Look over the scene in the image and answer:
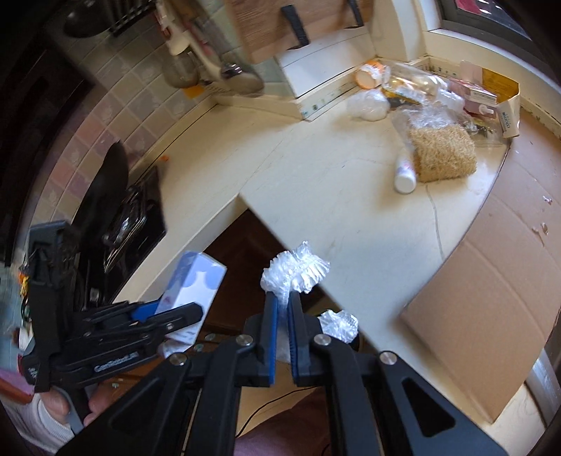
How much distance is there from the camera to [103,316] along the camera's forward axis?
13.8 cm

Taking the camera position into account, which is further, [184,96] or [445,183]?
[184,96]

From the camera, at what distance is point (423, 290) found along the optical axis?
153 mm

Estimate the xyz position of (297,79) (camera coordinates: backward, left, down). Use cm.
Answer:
(-30.3, -3.0, -28.8)

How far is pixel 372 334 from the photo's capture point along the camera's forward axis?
0.163 m

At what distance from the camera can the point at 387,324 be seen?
0.161m

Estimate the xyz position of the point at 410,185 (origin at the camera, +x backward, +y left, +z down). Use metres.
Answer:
(-0.190, -0.136, -0.058)

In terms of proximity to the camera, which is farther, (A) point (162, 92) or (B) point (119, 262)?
(A) point (162, 92)

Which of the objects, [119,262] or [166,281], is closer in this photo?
[166,281]

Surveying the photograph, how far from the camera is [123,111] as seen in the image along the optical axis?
1.590ft

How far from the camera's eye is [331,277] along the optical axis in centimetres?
20.4

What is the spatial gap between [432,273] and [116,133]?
0.901 metres

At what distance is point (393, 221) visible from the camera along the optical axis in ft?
0.660

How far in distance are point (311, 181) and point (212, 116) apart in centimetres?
53.3

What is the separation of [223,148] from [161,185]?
218 mm

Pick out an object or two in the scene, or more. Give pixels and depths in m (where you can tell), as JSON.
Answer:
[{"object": "clear bottle", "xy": [410, 82]}, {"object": "tan sponge", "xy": [444, 153], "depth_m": 0.169}, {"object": "flat cardboard sheet", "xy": [491, 274]}, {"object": "orange-rimmed cup", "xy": [368, 75], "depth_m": 0.296}, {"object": "small white bottle", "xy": [405, 172], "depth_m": 0.188}]

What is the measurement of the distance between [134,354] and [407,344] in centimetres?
20.6

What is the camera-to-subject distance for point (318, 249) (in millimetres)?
224
